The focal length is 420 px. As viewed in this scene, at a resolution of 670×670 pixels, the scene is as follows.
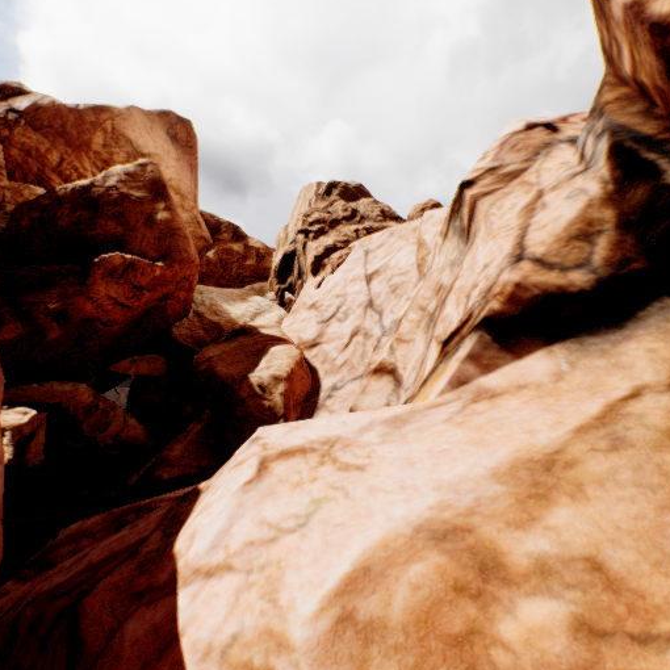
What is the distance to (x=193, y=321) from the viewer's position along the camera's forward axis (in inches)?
1143

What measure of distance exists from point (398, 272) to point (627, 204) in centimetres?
1609

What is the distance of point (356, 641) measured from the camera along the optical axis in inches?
123

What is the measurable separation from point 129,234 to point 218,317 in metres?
8.59

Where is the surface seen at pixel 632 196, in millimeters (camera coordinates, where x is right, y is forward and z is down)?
(3976, 5838, -1880)

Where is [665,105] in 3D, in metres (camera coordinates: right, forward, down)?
(4.52, 5.95, -3.17)

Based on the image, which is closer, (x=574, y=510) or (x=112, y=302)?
(x=574, y=510)

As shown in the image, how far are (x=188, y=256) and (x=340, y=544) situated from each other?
71.7ft

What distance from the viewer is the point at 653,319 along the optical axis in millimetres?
5185

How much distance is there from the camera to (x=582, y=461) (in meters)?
3.92

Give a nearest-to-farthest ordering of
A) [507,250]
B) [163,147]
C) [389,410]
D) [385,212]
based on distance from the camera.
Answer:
[389,410]
[507,250]
[385,212]
[163,147]

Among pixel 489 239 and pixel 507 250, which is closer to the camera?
pixel 507 250

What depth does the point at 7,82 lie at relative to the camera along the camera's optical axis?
3216 centimetres

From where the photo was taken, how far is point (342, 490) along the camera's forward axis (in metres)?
4.59

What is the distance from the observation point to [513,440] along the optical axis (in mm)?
4465

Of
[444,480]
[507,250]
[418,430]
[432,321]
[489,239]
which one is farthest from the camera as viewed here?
[432,321]

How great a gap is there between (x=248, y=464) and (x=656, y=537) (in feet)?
13.8

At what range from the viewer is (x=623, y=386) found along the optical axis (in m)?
4.70

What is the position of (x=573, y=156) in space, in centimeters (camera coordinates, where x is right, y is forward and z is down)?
(408, 738, -308)

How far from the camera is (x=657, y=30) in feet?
16.2

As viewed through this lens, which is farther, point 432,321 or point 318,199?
point 318,199

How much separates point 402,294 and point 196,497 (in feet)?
50.1

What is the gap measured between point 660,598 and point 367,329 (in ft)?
61.4
